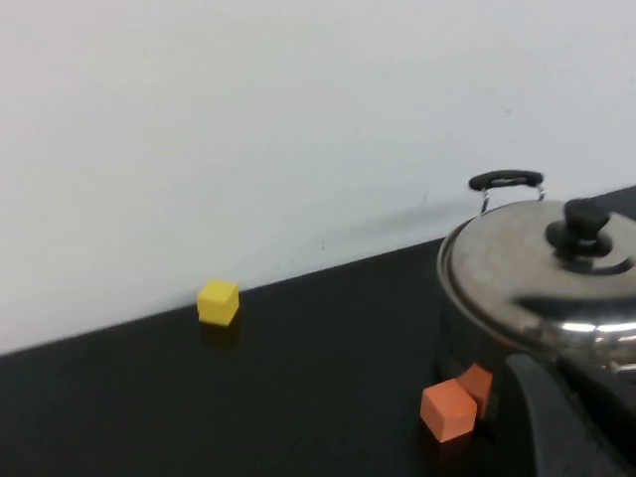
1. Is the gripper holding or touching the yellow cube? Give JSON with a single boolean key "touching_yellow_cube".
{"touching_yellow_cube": false}
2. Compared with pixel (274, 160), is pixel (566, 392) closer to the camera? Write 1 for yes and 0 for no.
1
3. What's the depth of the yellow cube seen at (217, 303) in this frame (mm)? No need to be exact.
667 millimetres
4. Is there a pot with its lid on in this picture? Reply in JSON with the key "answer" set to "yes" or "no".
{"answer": "yes"}
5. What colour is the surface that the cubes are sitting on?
Black
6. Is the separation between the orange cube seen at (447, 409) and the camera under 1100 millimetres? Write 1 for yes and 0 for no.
1
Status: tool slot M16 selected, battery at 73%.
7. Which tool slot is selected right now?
M16
